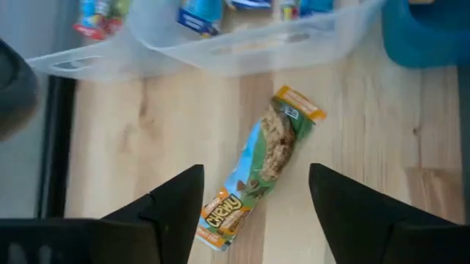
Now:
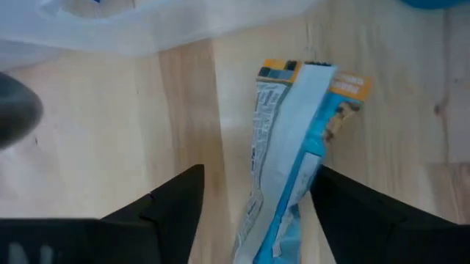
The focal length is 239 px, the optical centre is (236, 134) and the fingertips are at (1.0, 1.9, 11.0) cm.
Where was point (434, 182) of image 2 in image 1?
[410, 180]
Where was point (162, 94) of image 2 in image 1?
[238, 102]
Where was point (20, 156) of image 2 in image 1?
[140, 128]
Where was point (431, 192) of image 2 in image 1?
[407, 187]
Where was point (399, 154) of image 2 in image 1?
[387, 158]
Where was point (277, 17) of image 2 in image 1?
[315, 64]
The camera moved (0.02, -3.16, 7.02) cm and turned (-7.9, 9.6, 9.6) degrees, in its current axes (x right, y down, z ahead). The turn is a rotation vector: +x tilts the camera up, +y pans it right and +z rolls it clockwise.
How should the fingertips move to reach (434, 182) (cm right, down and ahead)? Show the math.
Match in image 1: (410, 180)
Lens distortion: small
Corrected for the turn = (410, 180) rotated by (7.9, -9.6, -9.6) degrees = (356, 121)
Shift in x = 356 - 434 = -78 px
Pixels from centre = 356 - 236 = 120 px
Depth = (focal length * move right - pixels from centre * move ahead) / shift = (239 * 0.02 - 120 * 7.02) / (-78) = (4.78 - 842.4) / (-78) = -837.62 / (-78) = 10.7 cm
Right of the camera = (x - centre x) * depth / focal length = (434 - 236) * 10.7 / 239 = 8.9 cm
Down from the camera = (y - centre y) * depth / focal length = (182 - 134) * 10.7 / 239 = 2.1 cm
Offset = (right, down, depth) - fingertips = (8.9, 2.1, 10.7) - (1.0, 1.9, 11.0) = (7.9, 0.2, -0.3) cm
Between the fingers? no
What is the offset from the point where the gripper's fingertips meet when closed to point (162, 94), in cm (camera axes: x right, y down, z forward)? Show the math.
Match in image 1: (238, 102)
Lens distortion: small
Corrected for the turn = (238, 102) rotated by (7.9, -9.6, -9.6) degrees = (189, 71)
Shift in x = 189 - 162 = 27 px
Pixels from centre = 189 - 236 = -47 px
Depth = (focal length * move right - pixels from centre * move ahead) / shift = (239 * 0.02 - (-47) * 7.02) / 27 = (4.78 - (-329.94)) / 27 = 334.72 / 27 = 12.4 cm
Right of the camera = (x - centre x) * depth / focal length = (162 - 236) * 12.4 / 239 = -3.8 cm
Down from the camera = (y - centre y) * depth / focal length = (94 - 134) * 12.4 / 239 = -2.1 cm
Offset = (right, down, depth) - fingertips = (-3.8, -2.1, 12.4) - (1.0, 1.9, 11.0) = (-4.8, -4.0, 1.4) cm
Between the fingers? no
